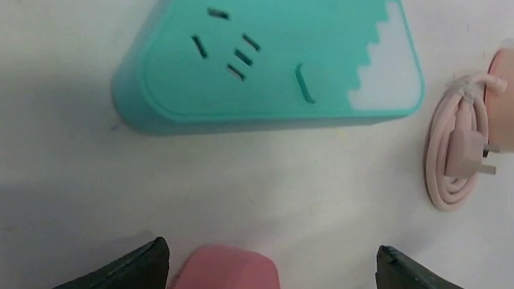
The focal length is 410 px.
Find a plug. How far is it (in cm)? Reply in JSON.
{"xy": [467, 145], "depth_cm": 28.7}
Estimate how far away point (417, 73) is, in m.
0.191
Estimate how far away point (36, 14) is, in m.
0.124
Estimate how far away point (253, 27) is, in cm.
14.0
